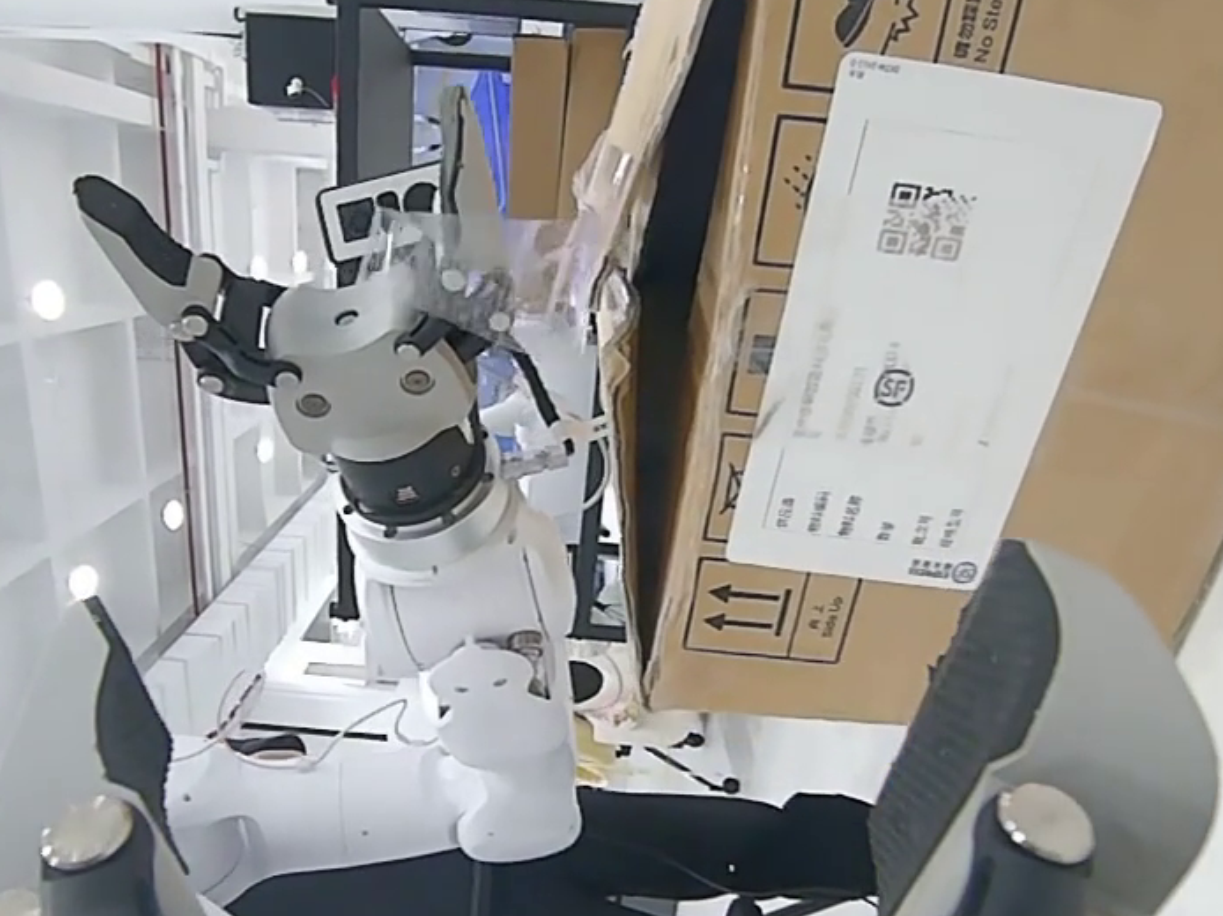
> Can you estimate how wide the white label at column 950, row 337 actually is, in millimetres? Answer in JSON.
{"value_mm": 79}
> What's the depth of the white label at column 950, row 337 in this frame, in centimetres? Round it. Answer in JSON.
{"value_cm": 22}
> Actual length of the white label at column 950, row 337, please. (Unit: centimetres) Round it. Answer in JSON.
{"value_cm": 14}
